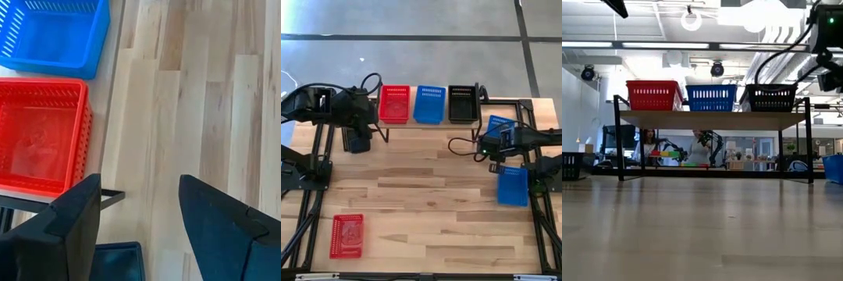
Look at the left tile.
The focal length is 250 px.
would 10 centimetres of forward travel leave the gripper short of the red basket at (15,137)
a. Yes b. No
a

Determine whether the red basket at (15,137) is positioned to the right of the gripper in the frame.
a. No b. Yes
a

